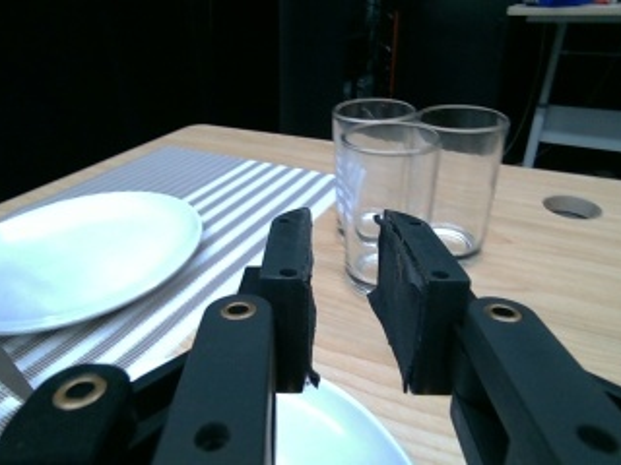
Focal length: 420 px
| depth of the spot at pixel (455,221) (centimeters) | 30.6 |
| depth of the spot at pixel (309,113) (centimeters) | 160.1 |
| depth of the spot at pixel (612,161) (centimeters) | 183.2 |
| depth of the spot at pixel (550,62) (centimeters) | 149.3 |
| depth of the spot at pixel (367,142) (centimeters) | 29.0 |
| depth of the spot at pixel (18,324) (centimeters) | 26.6 |
